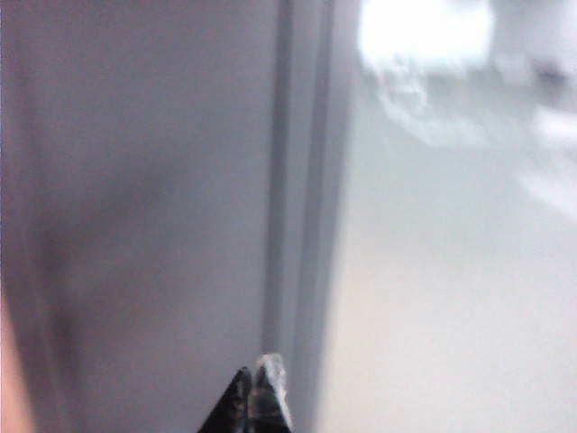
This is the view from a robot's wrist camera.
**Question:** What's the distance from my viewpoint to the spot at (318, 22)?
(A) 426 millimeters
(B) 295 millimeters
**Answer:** B

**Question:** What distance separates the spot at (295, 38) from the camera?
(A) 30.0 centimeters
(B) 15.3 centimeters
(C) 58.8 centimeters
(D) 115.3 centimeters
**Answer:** A

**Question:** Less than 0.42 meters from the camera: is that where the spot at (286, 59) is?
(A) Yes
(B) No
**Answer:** A

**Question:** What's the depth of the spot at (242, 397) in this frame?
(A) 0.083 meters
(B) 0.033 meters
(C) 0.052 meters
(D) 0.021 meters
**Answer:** A

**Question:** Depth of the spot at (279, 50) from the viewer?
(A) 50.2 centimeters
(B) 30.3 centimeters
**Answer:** B

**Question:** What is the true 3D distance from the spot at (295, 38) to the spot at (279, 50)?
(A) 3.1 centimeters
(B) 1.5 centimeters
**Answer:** B

